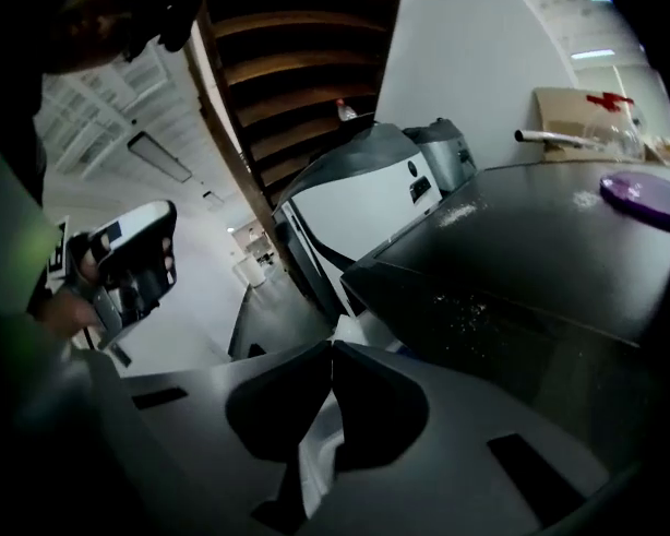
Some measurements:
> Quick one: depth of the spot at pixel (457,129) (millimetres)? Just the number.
668
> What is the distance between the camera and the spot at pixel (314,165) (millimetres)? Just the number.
420
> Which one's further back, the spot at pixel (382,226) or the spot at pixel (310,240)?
spot at pixel (310,240)
